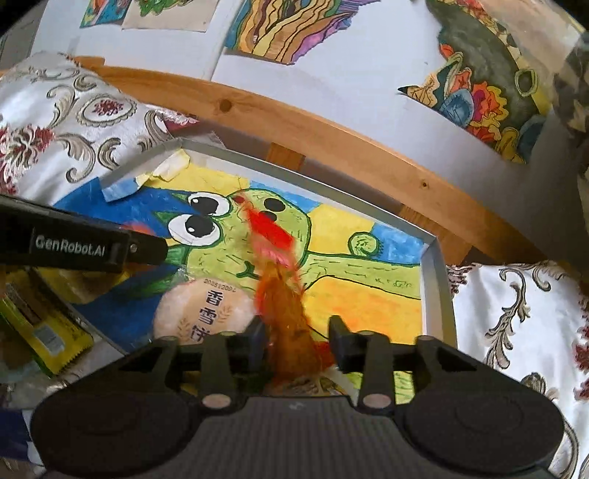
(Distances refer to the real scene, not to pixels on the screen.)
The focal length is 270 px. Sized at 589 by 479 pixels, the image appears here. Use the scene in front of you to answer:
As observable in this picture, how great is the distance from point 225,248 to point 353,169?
188 millimetres

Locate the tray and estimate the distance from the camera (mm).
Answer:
(436, 279), 251 mm

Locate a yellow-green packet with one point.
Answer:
(51, 331)

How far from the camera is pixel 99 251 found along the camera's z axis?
0.282ft

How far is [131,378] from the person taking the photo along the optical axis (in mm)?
57

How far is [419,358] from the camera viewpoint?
0.079 meters

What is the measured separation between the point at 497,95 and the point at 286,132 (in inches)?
13.06

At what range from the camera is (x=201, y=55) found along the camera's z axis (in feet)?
1.167

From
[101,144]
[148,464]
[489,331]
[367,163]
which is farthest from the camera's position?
[367,163]

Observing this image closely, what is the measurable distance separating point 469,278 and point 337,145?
220 mm

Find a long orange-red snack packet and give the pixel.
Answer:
(279,287)

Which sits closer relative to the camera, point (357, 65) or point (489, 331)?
point (489, 331)

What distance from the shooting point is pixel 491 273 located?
25.1 centimetres

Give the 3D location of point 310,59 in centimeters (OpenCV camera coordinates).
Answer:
(2.1, -29.3, 33.0)

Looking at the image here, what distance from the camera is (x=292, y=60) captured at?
33.6 centimetres

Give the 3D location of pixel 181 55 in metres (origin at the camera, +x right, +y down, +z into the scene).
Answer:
(-0.209, -0.361, 0.360)

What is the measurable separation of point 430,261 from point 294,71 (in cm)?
32.8

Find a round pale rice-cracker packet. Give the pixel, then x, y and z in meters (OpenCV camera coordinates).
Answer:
(206, 309), at (-0.057, 0.034, 0.163)

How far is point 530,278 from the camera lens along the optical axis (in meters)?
0.218

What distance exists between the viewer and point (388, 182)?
31.8cm

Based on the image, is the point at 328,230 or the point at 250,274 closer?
the point at 250,274
